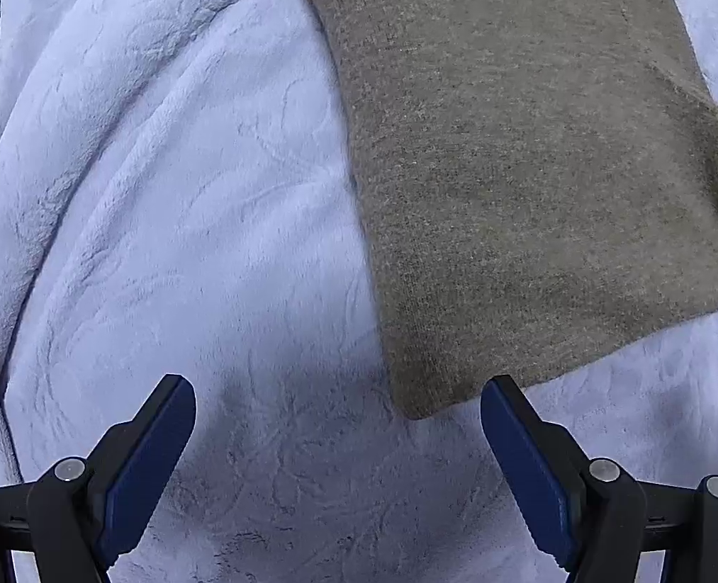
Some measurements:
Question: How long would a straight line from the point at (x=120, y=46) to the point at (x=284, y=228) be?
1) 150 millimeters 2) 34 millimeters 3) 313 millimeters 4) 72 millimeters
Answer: 1)

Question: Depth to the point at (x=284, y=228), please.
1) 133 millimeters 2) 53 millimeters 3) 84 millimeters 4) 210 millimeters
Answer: 4)

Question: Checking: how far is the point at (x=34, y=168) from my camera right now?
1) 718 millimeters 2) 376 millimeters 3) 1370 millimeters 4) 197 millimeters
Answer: 4)

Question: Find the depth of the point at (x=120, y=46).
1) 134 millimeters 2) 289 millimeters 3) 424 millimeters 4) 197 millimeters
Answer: 4)

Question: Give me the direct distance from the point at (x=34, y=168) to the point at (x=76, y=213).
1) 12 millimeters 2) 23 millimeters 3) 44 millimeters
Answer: 3)

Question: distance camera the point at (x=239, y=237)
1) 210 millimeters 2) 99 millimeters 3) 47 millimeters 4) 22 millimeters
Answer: 1)

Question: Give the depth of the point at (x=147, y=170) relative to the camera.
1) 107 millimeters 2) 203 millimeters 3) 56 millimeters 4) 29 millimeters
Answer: 2)

